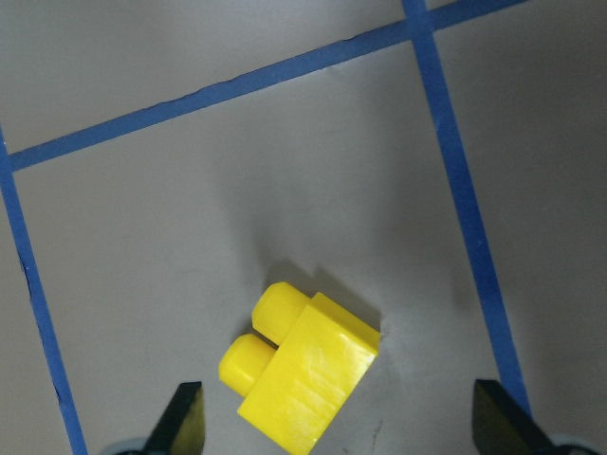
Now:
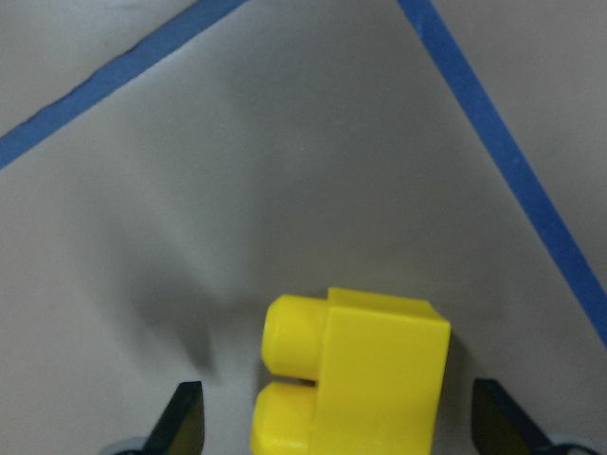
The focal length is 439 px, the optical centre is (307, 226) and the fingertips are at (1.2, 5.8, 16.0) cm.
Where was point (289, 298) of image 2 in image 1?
[287, 285]
